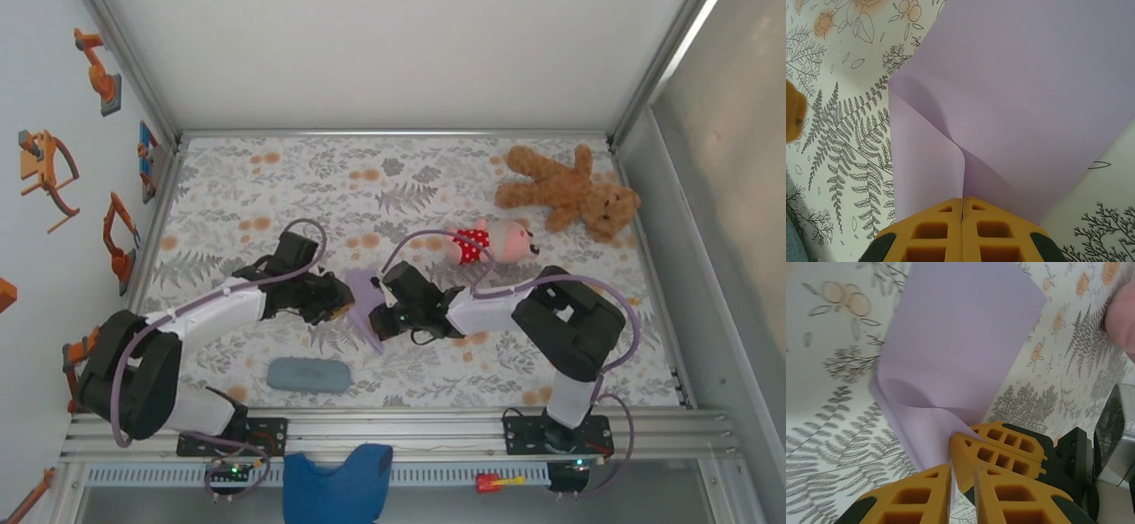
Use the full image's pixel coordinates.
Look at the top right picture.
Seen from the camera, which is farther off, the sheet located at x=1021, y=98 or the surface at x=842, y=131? surface at x=842, y=131
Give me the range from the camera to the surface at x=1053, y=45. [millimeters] 85
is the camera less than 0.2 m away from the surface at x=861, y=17 yes
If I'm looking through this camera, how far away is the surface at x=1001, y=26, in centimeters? 9.6
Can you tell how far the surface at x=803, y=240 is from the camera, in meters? 0.149
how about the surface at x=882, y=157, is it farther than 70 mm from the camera yes
